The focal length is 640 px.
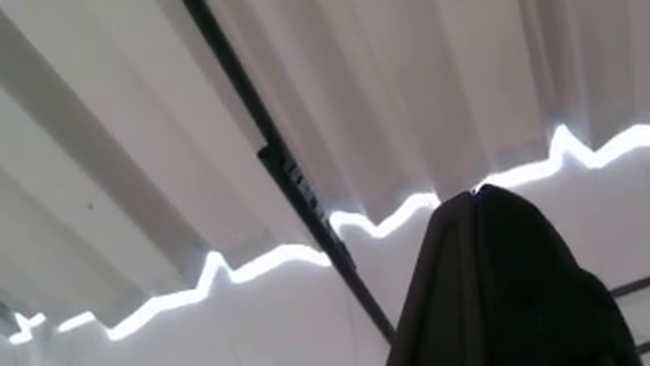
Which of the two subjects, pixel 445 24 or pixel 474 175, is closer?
pixel 445 24

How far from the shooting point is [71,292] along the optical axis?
1635mm

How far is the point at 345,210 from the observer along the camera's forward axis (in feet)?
5.11

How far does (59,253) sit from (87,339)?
1.049 ft

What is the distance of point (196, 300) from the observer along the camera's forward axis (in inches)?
65.86

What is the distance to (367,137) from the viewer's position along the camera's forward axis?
139.5 centimetres

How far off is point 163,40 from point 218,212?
0.44m

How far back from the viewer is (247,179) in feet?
4.66

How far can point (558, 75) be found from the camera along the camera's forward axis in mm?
1315

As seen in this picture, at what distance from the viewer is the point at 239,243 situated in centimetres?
158.9

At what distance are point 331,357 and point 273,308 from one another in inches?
8.46

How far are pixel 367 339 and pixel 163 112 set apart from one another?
64.5cm

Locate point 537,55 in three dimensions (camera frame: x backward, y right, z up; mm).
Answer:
(-1271, 430, 259)

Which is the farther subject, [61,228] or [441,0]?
[61,228]

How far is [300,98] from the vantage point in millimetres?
1319

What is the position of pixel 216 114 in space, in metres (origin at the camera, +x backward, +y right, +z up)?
(-1.295, -0.203, 0.130)

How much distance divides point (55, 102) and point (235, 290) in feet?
2.07

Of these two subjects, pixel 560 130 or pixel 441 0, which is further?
pixel 560 130

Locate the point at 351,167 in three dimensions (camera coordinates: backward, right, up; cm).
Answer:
(-144.8, 6.3, 3.3)

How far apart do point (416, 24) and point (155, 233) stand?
75.8 cm

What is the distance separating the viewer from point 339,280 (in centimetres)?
155.8
